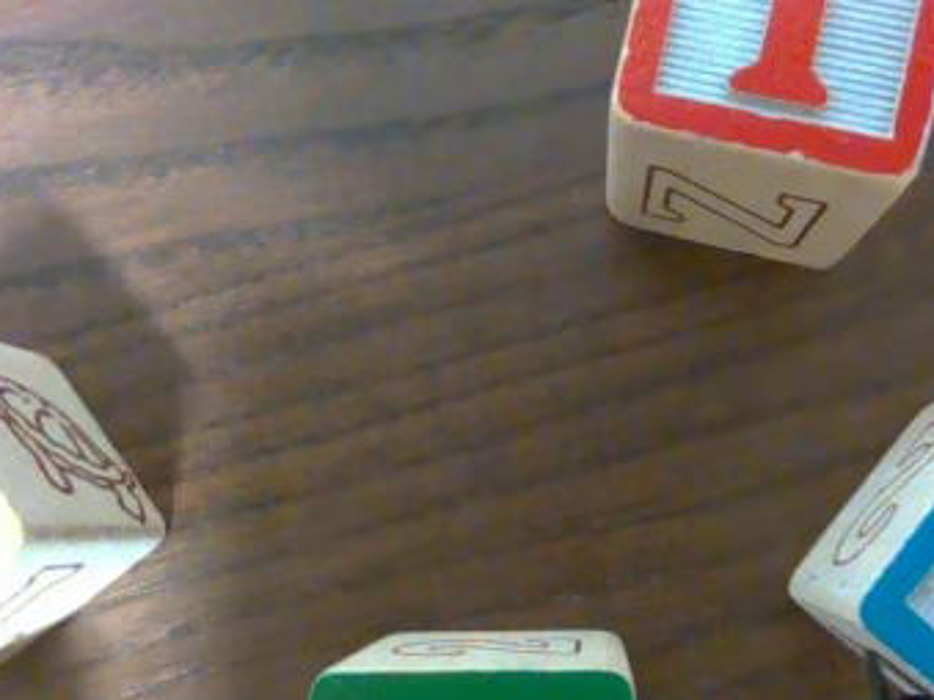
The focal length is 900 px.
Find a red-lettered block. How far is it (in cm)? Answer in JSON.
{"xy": [778, 73], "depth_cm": 8.4}
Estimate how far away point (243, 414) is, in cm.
11.5
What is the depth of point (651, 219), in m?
0.109
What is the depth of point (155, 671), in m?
0.113
